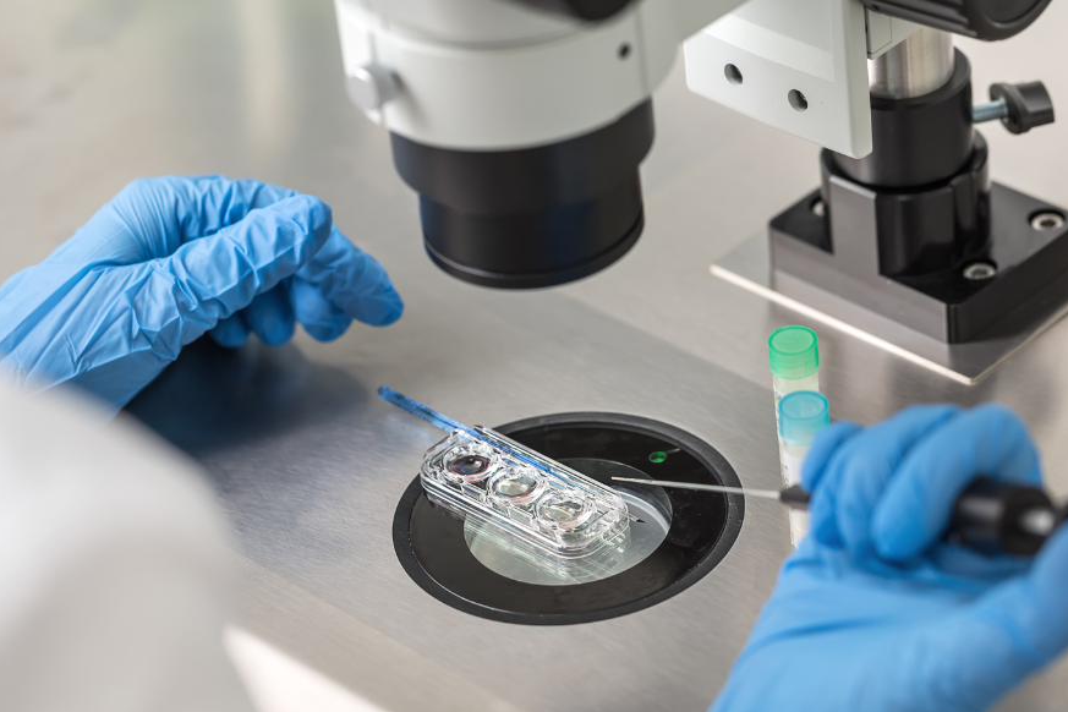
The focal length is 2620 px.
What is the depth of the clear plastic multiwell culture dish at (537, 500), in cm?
66.6
